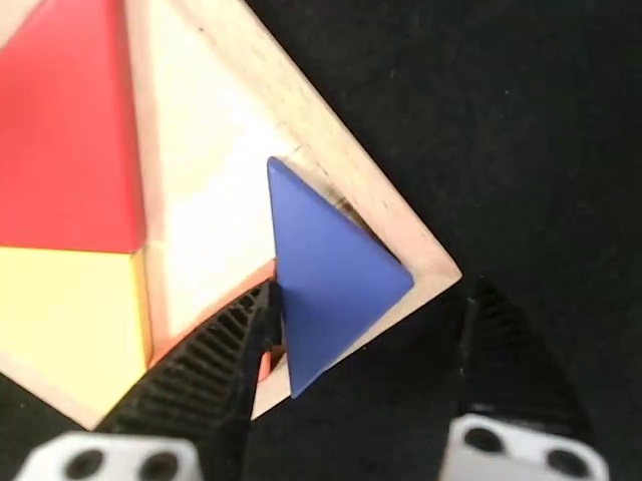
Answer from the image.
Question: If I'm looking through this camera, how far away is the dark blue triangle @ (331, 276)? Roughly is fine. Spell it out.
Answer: One hundred twenty-one millimetres.

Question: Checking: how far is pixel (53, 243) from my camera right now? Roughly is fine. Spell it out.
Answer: One hundred nineteen millimetres.

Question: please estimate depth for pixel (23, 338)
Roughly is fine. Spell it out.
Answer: One hundred thirty-four millimetres.

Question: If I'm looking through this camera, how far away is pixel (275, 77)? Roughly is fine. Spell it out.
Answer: One hundred six millimetres.

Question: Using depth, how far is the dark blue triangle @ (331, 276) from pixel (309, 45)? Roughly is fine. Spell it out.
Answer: Fifty-seven millimetres.

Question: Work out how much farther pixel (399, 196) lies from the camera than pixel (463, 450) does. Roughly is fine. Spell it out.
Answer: Forty-three millimetres.

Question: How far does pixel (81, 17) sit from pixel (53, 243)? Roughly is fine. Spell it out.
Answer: Fifty-six millimetres.

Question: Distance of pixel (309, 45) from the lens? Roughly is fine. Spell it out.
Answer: One hundred seven millimetres.

